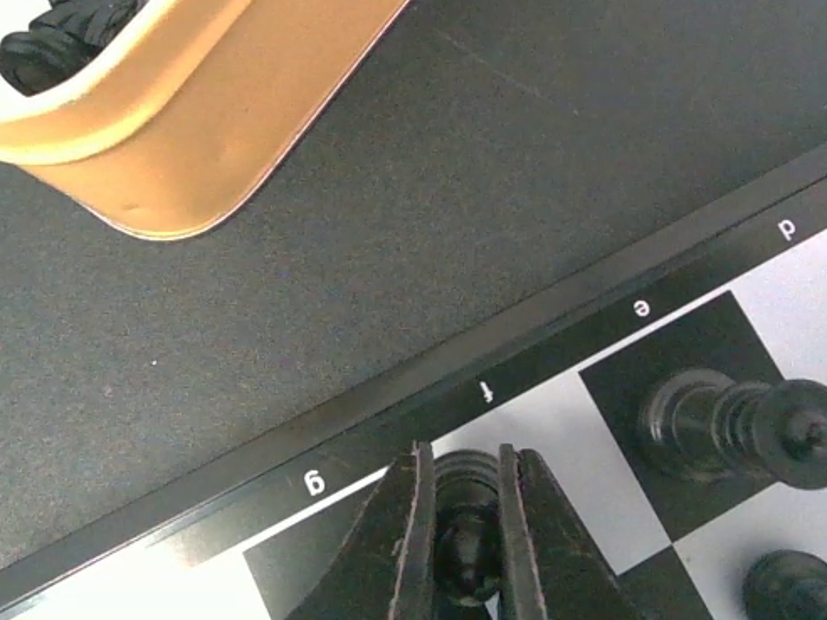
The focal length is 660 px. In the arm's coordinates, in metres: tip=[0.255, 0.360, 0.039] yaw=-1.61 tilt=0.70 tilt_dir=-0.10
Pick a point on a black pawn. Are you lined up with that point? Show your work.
Black pawn: at (711, 427)
Going straight down, the gripper lands at: (464, 489)
Error right in the picture ≈ 0.033 m
Error up in the picture ≈ 0.009 m
Picture right, in the arm's axes = (cos(yaw), sin(yaw)) = (cos(-1.61), sin(-1.61)) = (-0.039, -0.999)
Picture up, in the arm's axes = (-sin(yaw), cos(yaw)) = (0.999, -0.039)
Move = error right * picture right + error up * picture up = 0.033 * (-0.039, -0.999) + 0.009 * (0.999, -0.039) = (0.008, -0.033) m
Goal = tip + move = (0.255, 0.360) + (0.008, -0.033) = (0.263, 0.327) m
Length of the move = sqrt(0.008^2 + (-0.033)^2) = 0.034 m
Lined up (within 0.02 m)? 0.034 >= 0.02, so no
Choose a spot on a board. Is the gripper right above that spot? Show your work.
Board: at (819, 279)
Going straight down, the gripper lands at: (464, 489)
Error right in the picture ≈ 0.064 m
Error up in the picture ≈ 0.035 m
Picture right, in the arm's axes = (cos(yaw), sin(yaw)) = (cos(-1.61), sin(-1.61)) = (-0.039, -0.999)
Picture up, in the arm's axes = (-sin(yaw), cos(yaw)) = (0.999, -0.039)
Move = error right * picture right + error up * picture up = 0.064 * (-0.039, -0.999) + 0.035 * (0.999, -0.039) = (0.032, -0.065) m
Goal = tip + move = (0.255, 0.360) + (0.032, -0.065) = (0.287, 0.295) m
Length of the move = sqrt(0.032^2 + (-0.065)^2) = 0.072 m
Lined up (within 0.02 m)? 0.072 >= 0.02, so no
